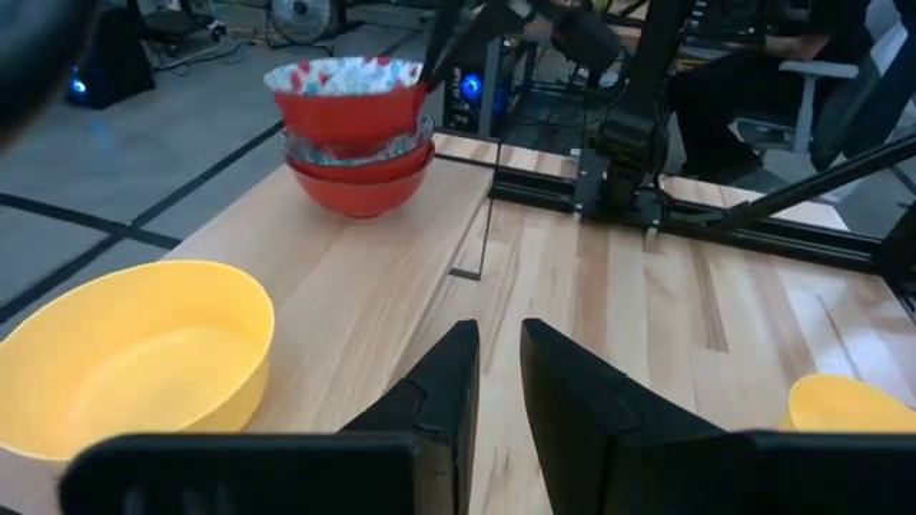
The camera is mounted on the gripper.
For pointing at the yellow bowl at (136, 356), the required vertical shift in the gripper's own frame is down.
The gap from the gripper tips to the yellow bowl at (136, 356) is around 241 mm.
